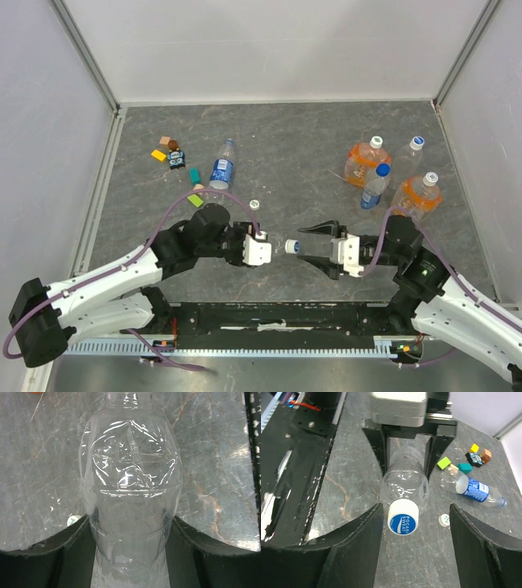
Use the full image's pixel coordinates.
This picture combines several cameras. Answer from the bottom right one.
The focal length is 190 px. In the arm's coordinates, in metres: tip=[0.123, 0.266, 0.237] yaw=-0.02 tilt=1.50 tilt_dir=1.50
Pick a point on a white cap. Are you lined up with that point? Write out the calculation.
White cap: at (403, 517)
Where the gripper would land if lowered straight down: (400, 518)
Offset right in the picture ≈ 0.002 m
Offset up in the picture ≈ 0.001 m
Picture right, in the arm's axes = (cos(yaw), sin(yaw)) = (cos(-0.02), sin(-0.02)) = (1.000, -0.020)
Picture up, in the arm's axes = (-sin(yaw), cos(yaw)) = (0.020, 1.000)
Move = offset right × picture right + offset up × picture up = 0.002 × (1.000, -0.020) + 0.001 × (0.020, 1.000) = (0.002, 0.001) m
New position = tip + move = (0.123, 0.266) + (0.002, 0.001) = (0.125, 0.267) m
Length of the move = √(0.002² + 0.001²) = 0.002 m
Lined up (within 0.02 m)? 0.002 < 0.02, so yes
